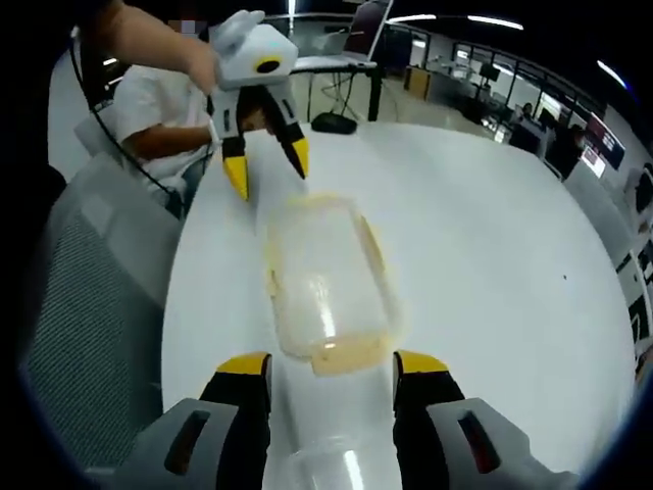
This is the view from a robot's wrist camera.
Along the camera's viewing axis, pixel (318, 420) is 13 centimeters out.
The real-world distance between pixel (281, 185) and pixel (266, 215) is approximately 6 centimeters.
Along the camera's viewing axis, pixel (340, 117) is 40 centimeters out.
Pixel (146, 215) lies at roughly 21 centimeters from the camera.
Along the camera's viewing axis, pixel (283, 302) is 19 centimeters out.
